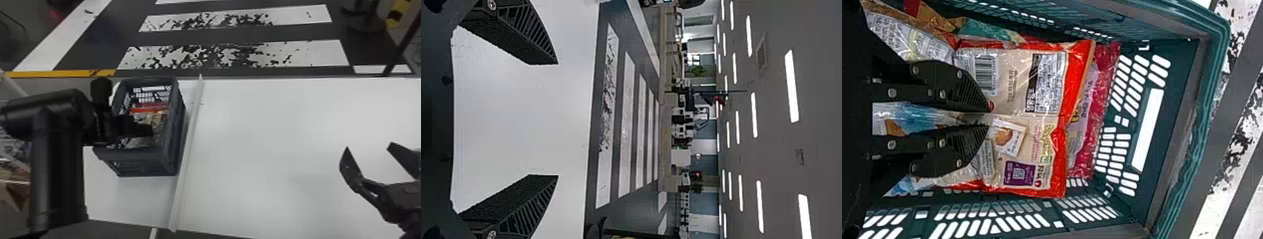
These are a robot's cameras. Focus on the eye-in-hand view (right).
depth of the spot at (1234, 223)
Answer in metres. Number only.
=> 2.158
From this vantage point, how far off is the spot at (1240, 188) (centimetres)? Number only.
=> 202.5
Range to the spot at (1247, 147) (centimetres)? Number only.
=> 188.5
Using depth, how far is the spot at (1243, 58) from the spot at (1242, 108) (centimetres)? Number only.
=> 40.9
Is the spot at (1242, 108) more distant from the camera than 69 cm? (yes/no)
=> yes
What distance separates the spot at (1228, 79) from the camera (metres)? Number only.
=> 1.565
